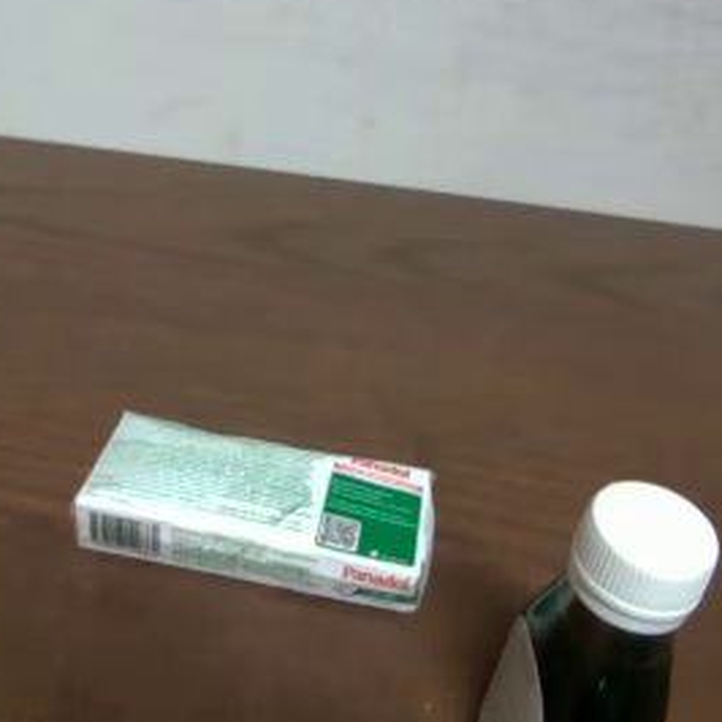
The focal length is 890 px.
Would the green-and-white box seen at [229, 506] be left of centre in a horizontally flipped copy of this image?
no

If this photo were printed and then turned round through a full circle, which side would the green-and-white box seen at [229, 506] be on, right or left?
left

